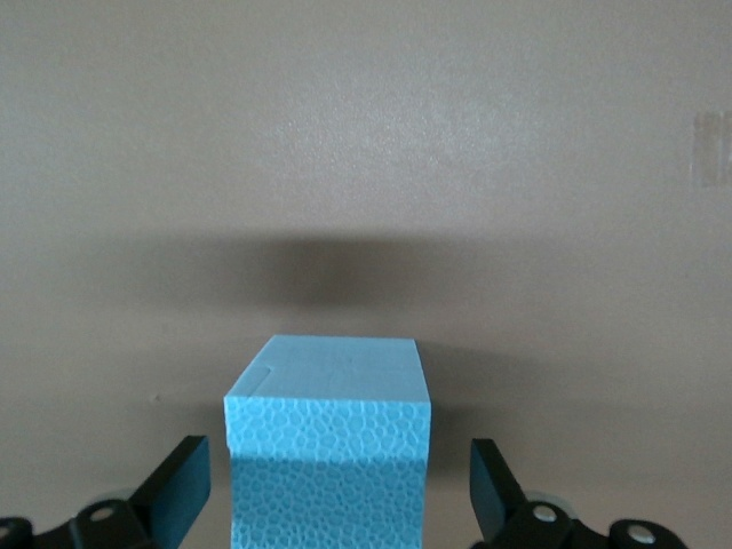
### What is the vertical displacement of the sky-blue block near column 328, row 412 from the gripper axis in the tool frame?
2.5 centimetres up

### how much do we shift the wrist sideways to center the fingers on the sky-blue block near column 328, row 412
0.2 centimetres to the left

